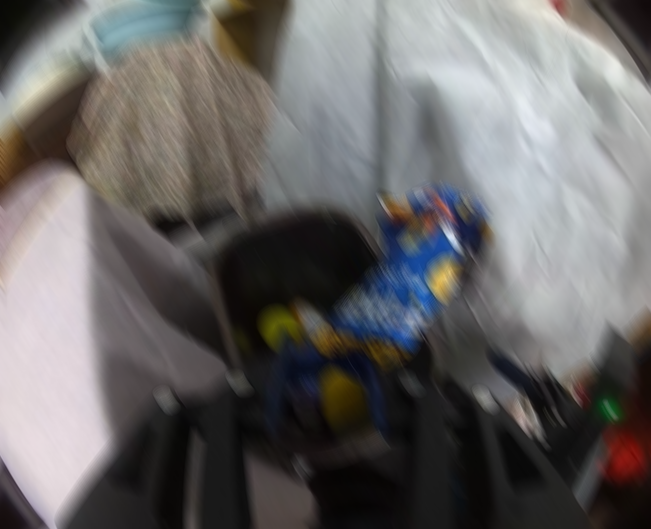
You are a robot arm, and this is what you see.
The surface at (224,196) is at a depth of 744 millimeters.
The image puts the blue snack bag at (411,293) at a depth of 87 millimeters.
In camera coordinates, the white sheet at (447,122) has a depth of 194 millimeters.
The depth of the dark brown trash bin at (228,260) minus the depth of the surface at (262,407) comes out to 245 millimeters.
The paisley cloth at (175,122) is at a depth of 450 millimeters.
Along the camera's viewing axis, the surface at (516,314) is 208 millimeters out.
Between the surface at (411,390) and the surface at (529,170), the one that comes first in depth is the surface at (411,390).
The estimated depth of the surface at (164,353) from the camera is 130 millimeters.
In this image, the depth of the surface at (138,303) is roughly 129 millimeters.
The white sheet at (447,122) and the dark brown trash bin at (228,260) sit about 308 millimeters from each other.
